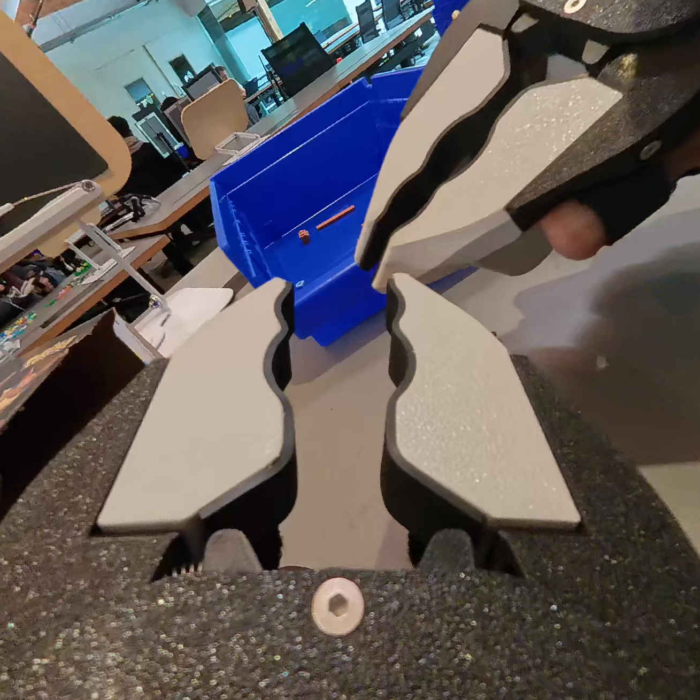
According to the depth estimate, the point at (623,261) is 228 millimeters from the camera.
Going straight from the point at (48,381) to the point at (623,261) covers 456 millimeters.
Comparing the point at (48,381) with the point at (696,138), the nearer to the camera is the point at (696,138).
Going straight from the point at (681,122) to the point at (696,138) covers 30 millimeters.
